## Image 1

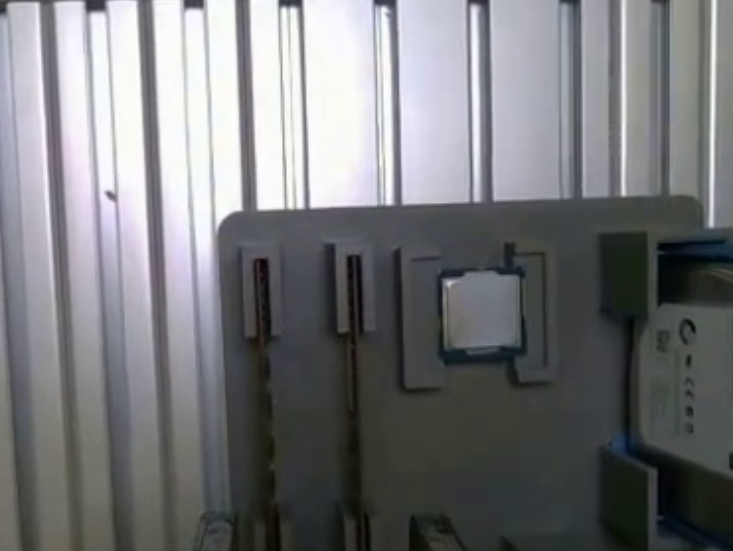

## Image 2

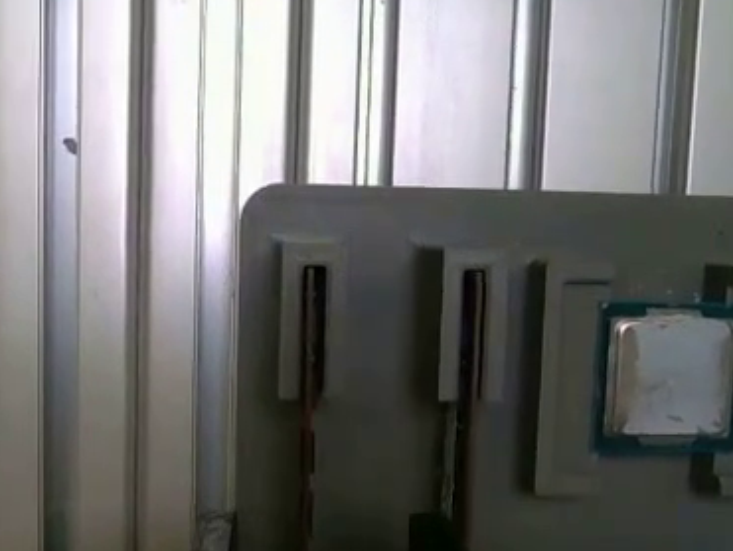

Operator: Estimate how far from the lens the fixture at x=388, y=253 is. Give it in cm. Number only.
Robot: 19.6
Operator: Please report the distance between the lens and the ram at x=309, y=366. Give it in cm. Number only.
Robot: 18.1
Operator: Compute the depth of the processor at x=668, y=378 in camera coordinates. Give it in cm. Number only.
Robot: 19.8
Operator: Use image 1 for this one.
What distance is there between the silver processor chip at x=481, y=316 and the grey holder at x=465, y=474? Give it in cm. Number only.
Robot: 6.9
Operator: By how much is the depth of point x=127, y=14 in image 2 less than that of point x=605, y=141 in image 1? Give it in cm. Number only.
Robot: 15.8
